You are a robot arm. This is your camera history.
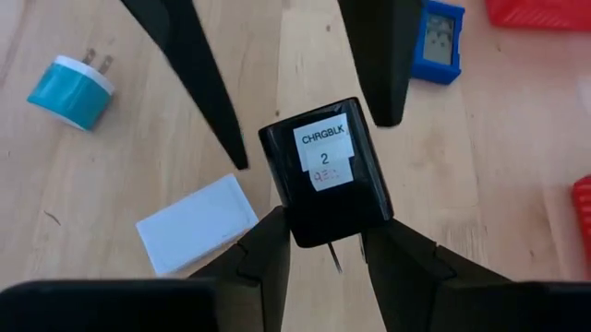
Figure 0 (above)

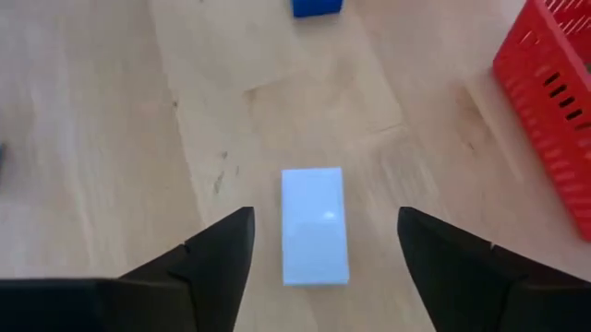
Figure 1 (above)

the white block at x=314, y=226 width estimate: 1.3 in.
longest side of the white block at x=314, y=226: 2.4 in.
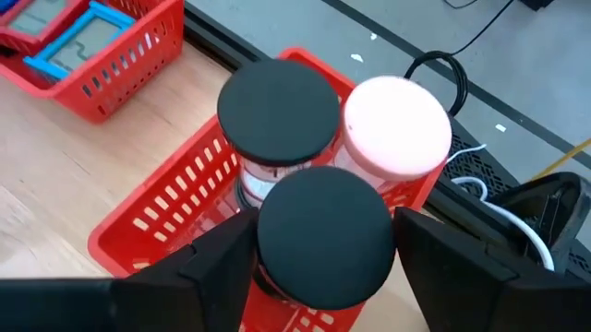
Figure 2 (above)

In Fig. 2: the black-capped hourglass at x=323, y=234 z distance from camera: 3.5 in.
